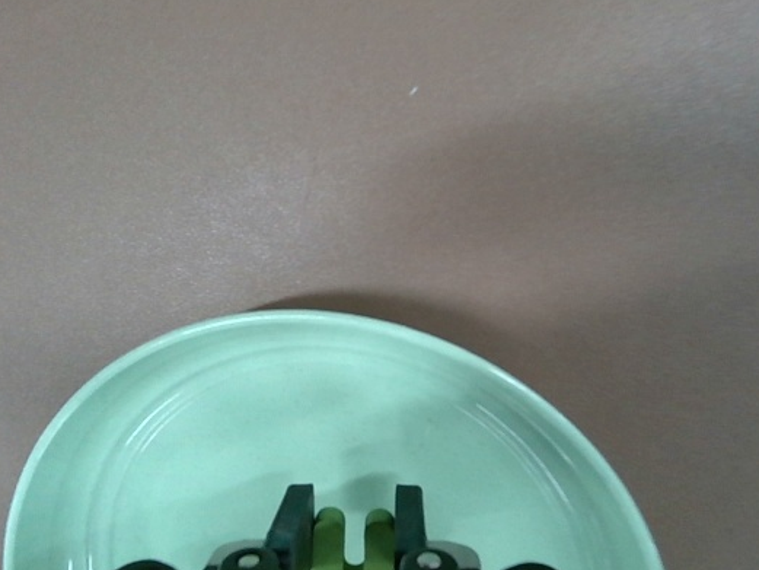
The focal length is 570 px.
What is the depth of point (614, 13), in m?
0.15
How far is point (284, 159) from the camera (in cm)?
16.6
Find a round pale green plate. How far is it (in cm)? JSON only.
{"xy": [171, 458], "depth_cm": 18.4}
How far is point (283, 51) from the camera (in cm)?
16.0
